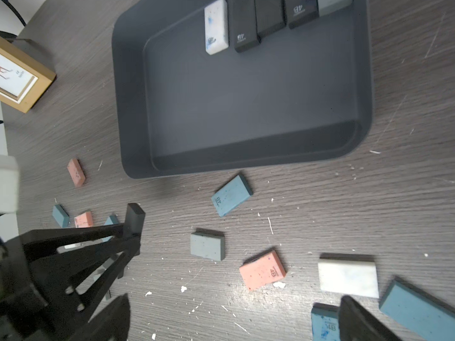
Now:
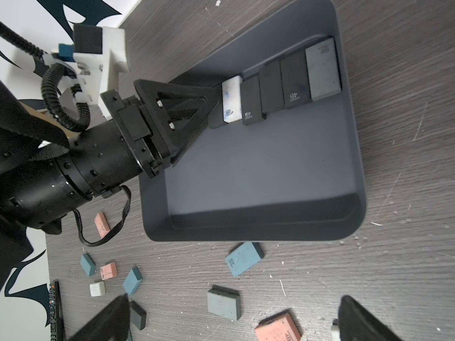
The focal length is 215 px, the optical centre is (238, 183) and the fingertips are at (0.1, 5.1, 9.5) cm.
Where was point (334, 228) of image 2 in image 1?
[331, 155]
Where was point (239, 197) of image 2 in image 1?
[229, 131]
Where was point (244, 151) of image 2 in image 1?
[235, 81]
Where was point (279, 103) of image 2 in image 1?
[278, 20]
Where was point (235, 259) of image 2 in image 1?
[221, 198]
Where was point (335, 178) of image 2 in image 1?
[336, 103]
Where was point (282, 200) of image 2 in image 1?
[277, 131]
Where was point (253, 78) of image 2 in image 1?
out of view
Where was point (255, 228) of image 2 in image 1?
[245, 163]
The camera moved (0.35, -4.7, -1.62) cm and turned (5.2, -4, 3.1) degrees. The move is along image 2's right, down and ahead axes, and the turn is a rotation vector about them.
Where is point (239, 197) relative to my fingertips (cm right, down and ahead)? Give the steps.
Same point in image 1: (229, 131)
Lens distortion: small, but non-square pixels can throw off triangulation
Depth by eye ≈ 26.0 cm
Right of the camera = (x - centre x) · depth / focal length = (239 - 238) · 26.0 / 215 = 0.1 cm
Down from the camera = (y - centre y) · depth / focal length = (197 - 183) · 26.0 / 215 = 1.7 cm
Offset = (right, down, depth) - fingertips = (0.1, 1.7, 26.0) - (0.1, 5.1, 9.5) = (0.0, -3.4, 16.5) cm
Between the fingers? no
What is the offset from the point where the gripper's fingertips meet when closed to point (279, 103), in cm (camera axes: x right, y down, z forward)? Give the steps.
Same point in image 1: (278, 20)
Lens distortion: small
Without the rotation = (278, 20) rotated by (-5.2, 4, -3.1) degrees = (283, 45)
Disparity in y = 45 - 103 = -58 px
Pixels from centre = 45 - 183 = -138 px
Depth = (focal length · move down - pixels from centre · move ahead) / disparity = (215 · (-4.7) - (-138) · (-1.62)) / (-58) = (-1010.5 - 223.56) / (-58) = -1234.06 / (-58) = 21.3 cm
Right of the camera ≈ 4.1 cm
Down from the camera ≈ -7.3 cm
Offset = (right, down, depth) - fingertips = (4.1, -7.3, 21.3) - (0.1, 5.1, 9.5) = (4.0, -12.4, 11.8) cm
Between the fingers? no
